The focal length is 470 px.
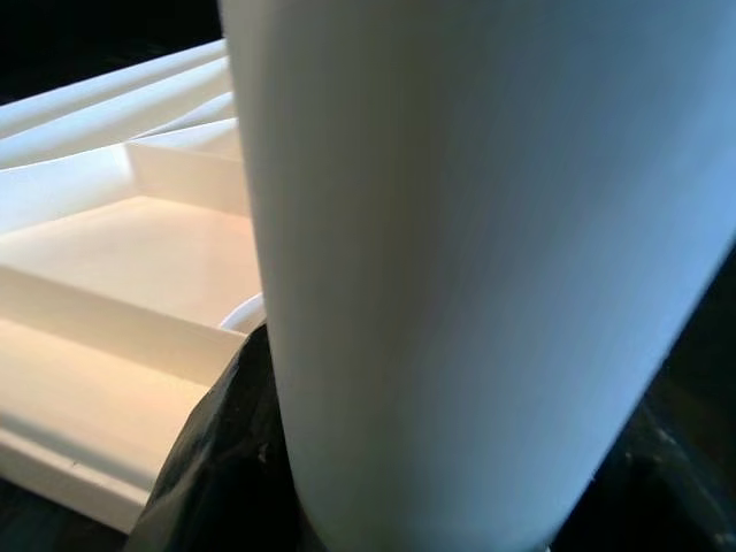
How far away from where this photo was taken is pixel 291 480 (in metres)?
0.062

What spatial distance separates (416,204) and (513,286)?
13 mm

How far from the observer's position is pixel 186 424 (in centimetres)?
6.5

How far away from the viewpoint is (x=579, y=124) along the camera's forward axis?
4.1cm

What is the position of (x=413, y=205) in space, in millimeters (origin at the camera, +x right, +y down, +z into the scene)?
(4, -6, 45)

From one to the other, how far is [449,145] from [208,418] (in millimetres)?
46

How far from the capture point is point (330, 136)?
0.046 meters

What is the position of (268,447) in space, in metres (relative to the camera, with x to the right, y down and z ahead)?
(-0.013, 0.023, 0.059)

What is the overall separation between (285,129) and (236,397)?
36 millimetres

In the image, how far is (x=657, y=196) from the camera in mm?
45

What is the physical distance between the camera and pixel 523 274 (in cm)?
4.7

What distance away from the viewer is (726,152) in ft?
0.147

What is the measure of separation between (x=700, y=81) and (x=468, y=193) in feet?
0.072

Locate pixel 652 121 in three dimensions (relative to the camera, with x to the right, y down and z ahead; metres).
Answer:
(0.026, -0.013, 0.041)

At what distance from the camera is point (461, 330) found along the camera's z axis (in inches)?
1.98

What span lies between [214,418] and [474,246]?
0.131 feet

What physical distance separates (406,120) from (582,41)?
0.051 feet

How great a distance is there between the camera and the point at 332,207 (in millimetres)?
48
